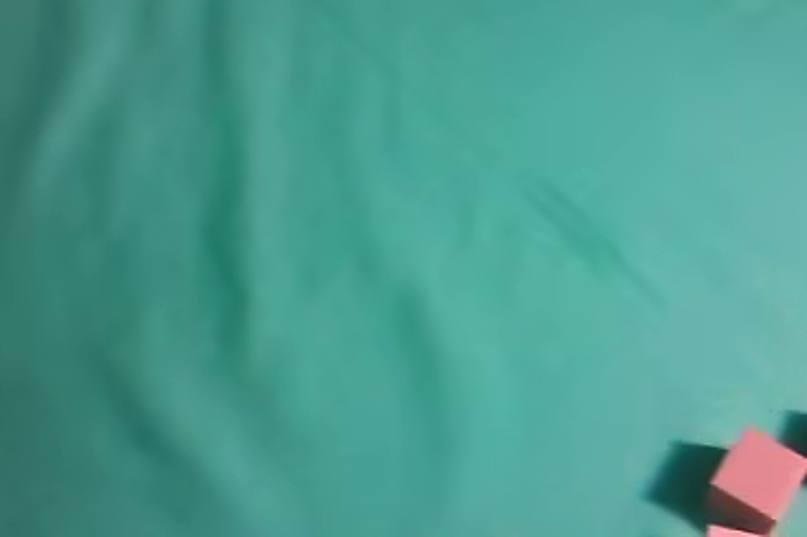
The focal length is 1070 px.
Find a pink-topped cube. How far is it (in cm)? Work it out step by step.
Pixel: (759, 474)
Edge pixels: (733, 521), (778, 443)
Span in pixels = sqrt((778 - 733)^2 + (521 - 443)^2) = 90 px
True span ≈ 3.8 cm
Depth = focal length * true span / span in pixels = 1070 * 3.8 / 90 = 45.2 cm
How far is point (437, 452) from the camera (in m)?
0.50
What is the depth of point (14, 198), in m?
0.59
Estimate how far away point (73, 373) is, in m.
0.54
